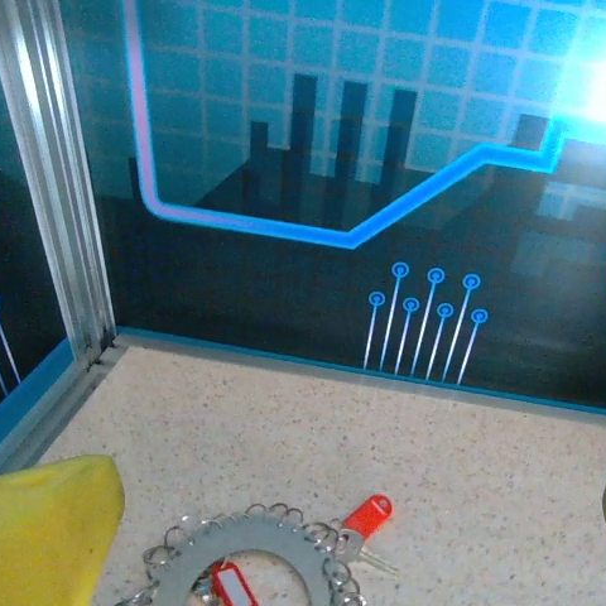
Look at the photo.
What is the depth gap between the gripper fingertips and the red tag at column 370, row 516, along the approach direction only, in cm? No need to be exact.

21

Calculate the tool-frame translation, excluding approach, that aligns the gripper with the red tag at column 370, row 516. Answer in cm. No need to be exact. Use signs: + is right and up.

[1, -27]

